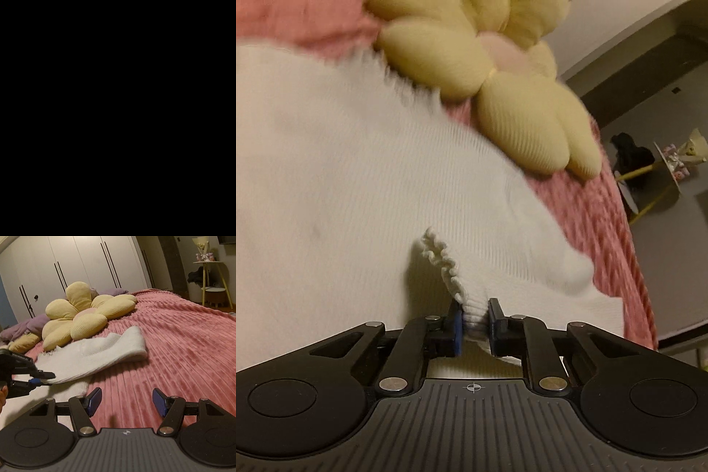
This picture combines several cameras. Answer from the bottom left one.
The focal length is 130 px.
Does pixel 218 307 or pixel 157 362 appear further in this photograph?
pixel 218 307

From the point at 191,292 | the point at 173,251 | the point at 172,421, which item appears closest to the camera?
the point at 172,421

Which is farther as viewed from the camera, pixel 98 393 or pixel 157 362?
pixel 157 362

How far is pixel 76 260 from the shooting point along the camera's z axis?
1.720 metres

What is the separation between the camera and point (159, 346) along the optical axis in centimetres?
27.8

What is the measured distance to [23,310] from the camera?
2.041 m

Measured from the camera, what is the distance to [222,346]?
199 mm

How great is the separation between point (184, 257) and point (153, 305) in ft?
9.159

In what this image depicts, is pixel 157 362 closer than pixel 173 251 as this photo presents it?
Yes

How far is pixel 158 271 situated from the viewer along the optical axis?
128.41 inches

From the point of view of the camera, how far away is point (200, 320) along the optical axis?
30.0 cm

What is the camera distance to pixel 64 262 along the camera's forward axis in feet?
5.609

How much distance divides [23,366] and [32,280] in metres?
2.470

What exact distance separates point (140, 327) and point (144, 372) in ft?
0.622

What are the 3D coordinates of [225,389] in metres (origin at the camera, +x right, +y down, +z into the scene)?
(0.139, 0.046, 0.130)

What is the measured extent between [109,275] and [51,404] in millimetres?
2210

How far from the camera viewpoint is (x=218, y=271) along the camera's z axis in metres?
1.312

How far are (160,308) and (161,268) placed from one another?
3731 mm

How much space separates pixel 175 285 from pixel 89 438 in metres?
4.057

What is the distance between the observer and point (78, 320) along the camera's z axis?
534 millimetres

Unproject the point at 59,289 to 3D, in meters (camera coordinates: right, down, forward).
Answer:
(-0.985, -1.083, 1.943)

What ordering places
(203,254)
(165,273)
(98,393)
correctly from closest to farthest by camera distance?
(98,393) → (203,254) → (165,273)

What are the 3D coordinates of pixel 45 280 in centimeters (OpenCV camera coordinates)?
(-124.9, -125.3, 183.6)
